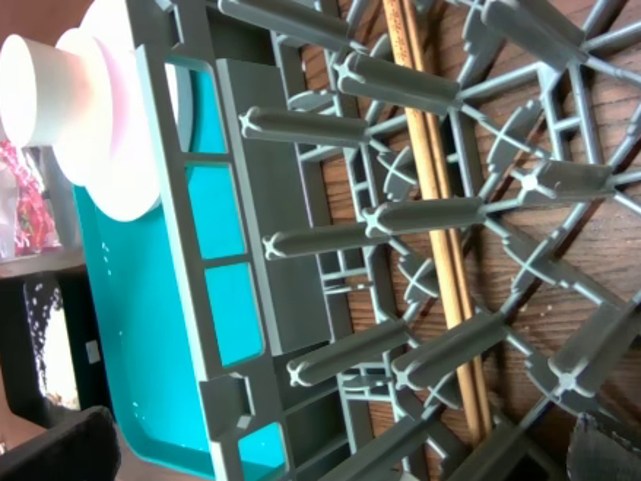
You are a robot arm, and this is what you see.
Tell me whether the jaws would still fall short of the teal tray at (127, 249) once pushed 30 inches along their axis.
no

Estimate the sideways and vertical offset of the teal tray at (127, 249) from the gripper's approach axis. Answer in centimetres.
21.0 centimetres to the left, 10.8 centimetres down

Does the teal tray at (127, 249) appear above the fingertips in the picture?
yes

